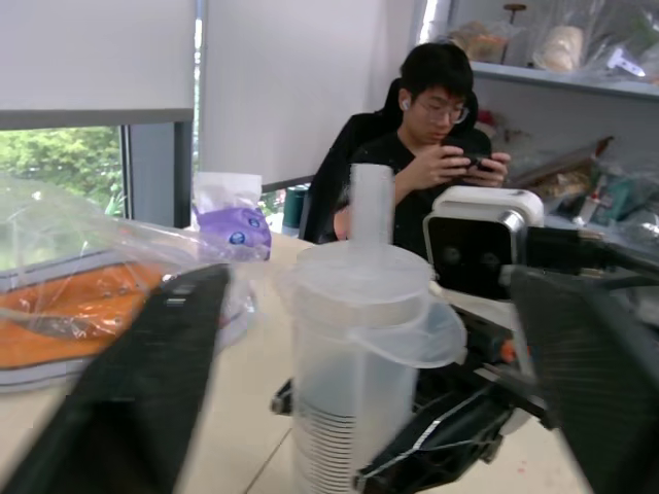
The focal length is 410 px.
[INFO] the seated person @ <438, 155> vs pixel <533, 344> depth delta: 0.724 metres
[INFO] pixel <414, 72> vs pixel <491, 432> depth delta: 0.859 metres
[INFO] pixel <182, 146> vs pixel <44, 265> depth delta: 0.594 metres
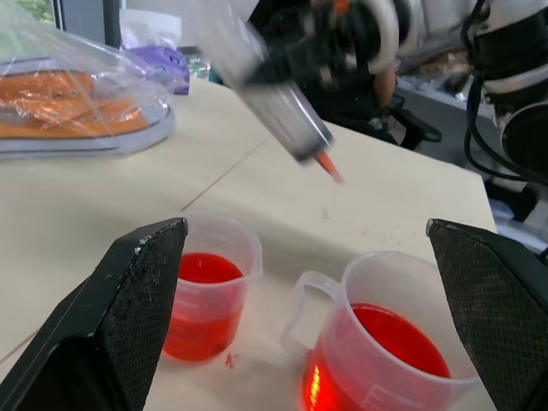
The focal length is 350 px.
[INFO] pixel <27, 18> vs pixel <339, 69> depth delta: 0.152 metres
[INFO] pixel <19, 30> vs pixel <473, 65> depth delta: 0.105 metres
